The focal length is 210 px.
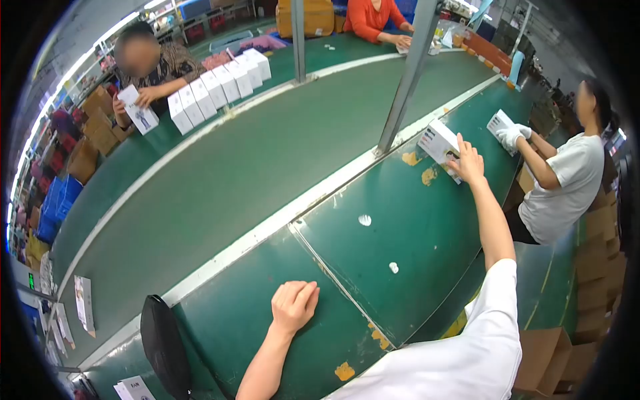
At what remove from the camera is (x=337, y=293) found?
1.408 ft

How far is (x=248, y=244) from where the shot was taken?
47.0 cm

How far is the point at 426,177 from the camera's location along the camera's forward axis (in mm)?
554

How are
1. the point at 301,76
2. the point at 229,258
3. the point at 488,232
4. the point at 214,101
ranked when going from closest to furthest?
the point at 488,232
the point at 229,258
the point at 214,101
the point at 301,76

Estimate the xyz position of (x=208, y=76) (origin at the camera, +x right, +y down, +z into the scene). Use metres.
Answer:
(-0.456, -0.522, 0.622)

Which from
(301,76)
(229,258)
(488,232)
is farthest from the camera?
(301,76)

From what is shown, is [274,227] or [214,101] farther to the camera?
[214,101]

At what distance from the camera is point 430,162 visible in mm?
578

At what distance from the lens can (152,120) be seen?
63.9 cm

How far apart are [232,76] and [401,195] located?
70.9cm

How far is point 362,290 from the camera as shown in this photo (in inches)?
17.07

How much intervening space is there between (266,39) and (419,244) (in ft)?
8.46

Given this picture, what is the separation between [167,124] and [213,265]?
2.271 ft

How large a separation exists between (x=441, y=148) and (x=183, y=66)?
1.13 meters

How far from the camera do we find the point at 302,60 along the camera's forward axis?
62.7 centimetres

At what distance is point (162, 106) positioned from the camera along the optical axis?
0.67 meters

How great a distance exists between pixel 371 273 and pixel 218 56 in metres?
2.41

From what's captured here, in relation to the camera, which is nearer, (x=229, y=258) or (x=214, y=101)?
(x=229, y=258)

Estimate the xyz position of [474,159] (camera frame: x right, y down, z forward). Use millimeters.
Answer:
(426, -127, 443)

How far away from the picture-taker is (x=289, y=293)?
1.137 ft

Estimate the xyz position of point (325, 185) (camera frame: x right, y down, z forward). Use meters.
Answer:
(0.012, -0.051, 0.536)

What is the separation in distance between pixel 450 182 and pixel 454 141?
0.434 feet
